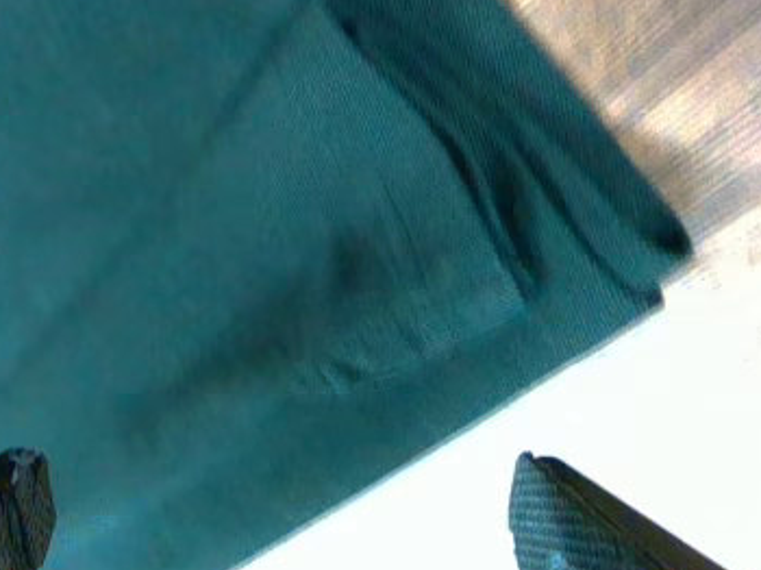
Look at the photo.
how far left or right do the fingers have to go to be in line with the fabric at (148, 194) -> Left by 3.7 centimetres.
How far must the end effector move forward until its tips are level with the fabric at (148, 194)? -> 10.9 centimetres.
